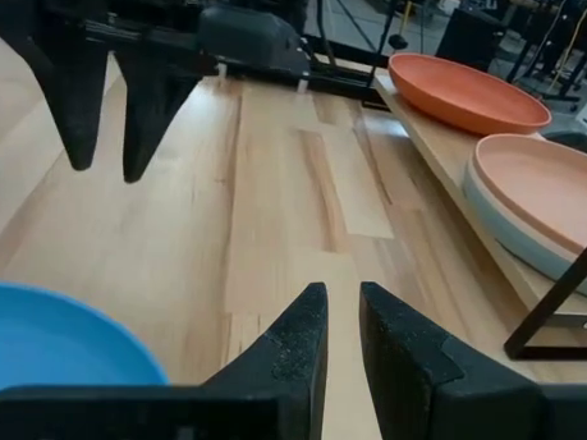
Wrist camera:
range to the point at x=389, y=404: 0.08 meters
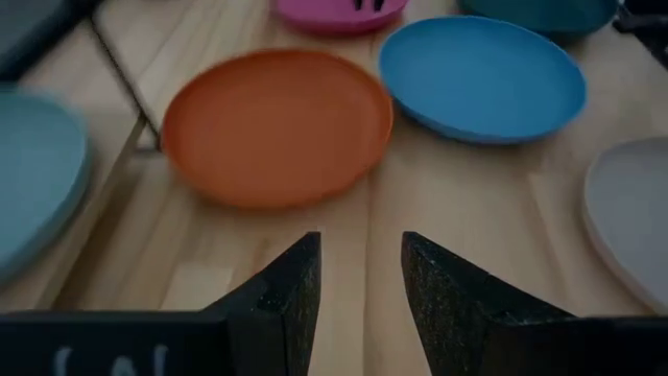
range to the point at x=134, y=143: 0.27 meters
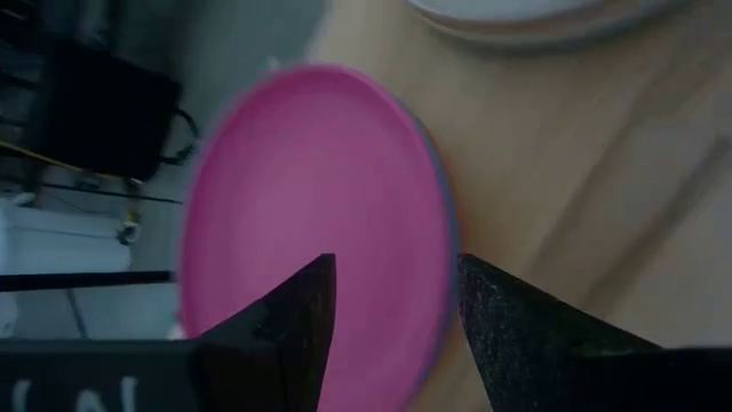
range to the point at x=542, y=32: 0.16 meters
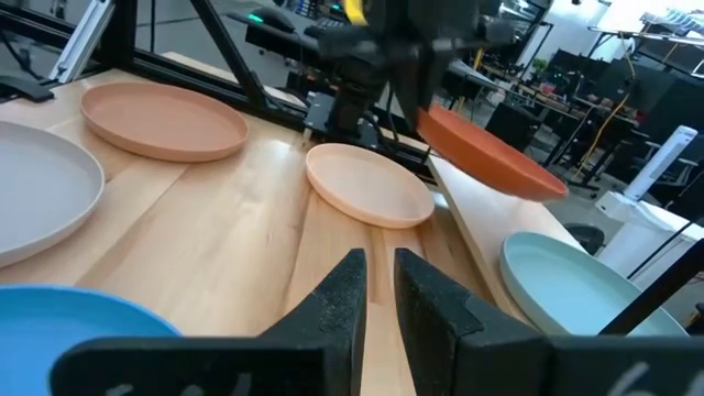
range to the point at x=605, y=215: 3.27 meters
